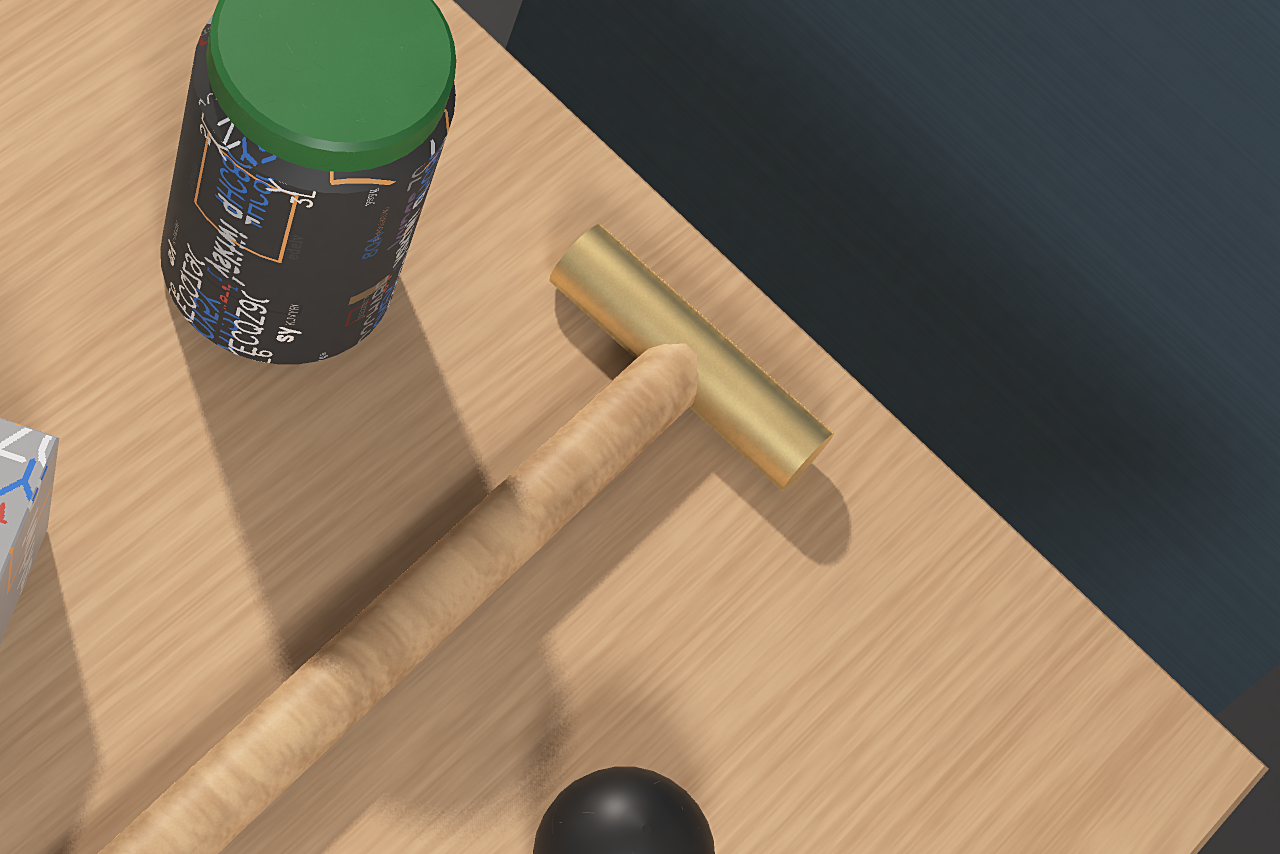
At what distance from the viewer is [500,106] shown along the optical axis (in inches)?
37.78

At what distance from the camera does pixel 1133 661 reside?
0.920 m

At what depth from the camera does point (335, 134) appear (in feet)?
2.541

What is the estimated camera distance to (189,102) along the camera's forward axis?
2.644 ft

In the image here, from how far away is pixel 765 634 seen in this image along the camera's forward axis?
2.915ft

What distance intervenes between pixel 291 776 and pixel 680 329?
0.688 ft

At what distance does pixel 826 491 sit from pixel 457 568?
0.484ft

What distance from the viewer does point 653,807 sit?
790mm

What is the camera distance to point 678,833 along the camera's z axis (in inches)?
31.08

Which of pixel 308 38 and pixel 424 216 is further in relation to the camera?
pixel 424 216

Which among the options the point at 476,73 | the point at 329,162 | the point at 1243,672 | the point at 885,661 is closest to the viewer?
the point at 329,162

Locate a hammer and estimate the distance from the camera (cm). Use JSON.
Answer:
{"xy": [494, 538], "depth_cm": 85.1}

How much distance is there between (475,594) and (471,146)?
0.186m

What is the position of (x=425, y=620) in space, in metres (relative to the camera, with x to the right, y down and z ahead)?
(-0.068, 0.061, 0.833)

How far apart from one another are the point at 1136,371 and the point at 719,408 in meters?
0.415

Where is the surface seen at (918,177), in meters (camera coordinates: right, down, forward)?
(0.136, -0.122, 1.283)

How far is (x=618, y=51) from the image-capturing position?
139.1cm

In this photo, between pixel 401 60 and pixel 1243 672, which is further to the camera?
pixel 1243 672
